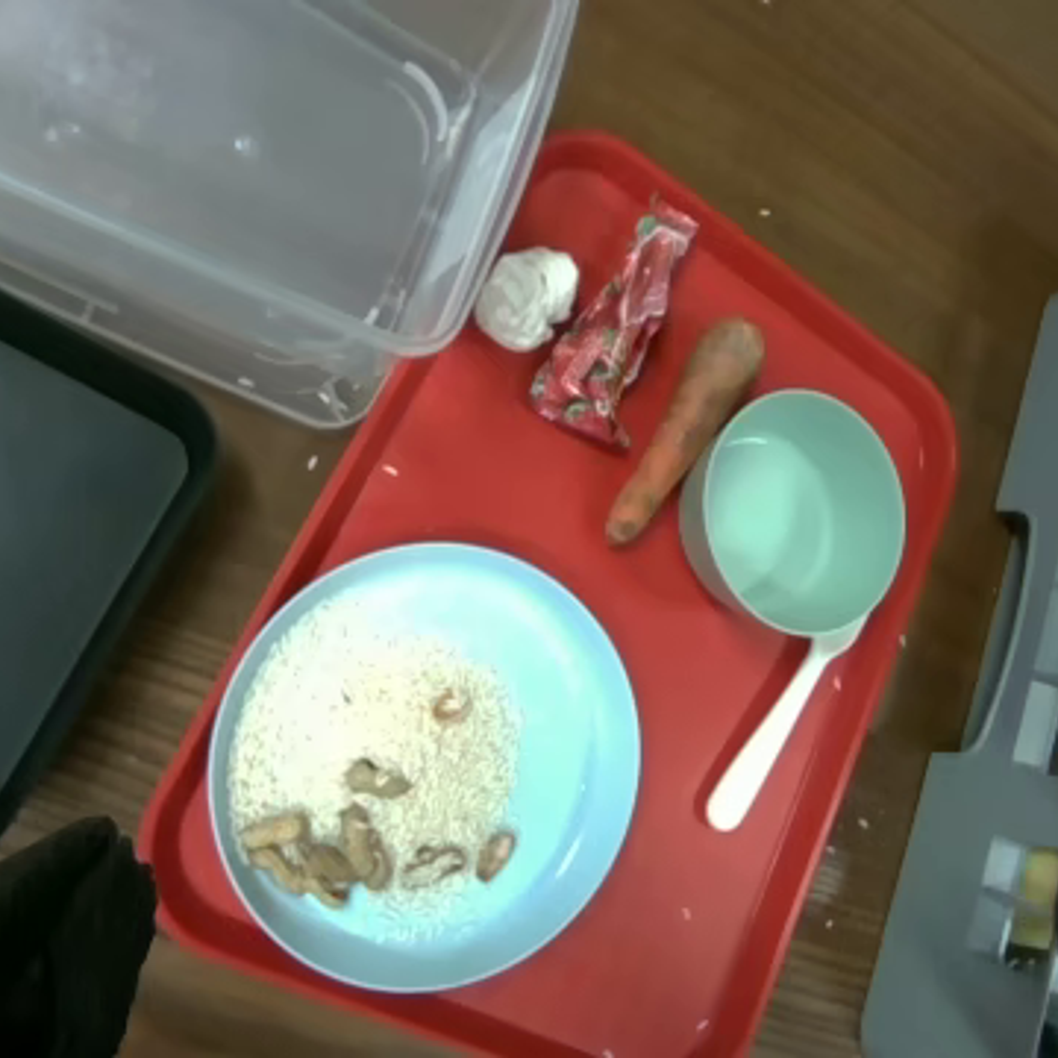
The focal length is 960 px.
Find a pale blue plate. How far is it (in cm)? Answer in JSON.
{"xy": [448, 589], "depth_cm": 41.7}
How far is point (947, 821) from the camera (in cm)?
51.2
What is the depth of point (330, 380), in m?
0.411
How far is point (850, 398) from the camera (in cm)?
53.5
